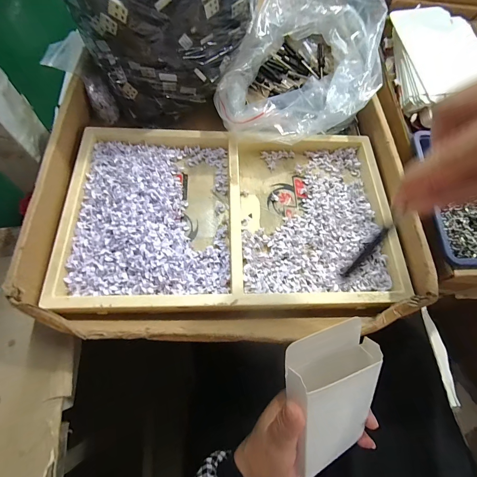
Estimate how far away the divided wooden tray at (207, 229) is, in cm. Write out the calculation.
Opposite edges: (45, 280), (411, 280)
Physical size ≈ 37.6 cm
Size in pixels = 411 − 45 = 366 px
Focal length ≈ 270 px
Depth = focal length × physical size ÷ size in pixels = 270 × 37.6 ÷ 366 = 27.7 cm
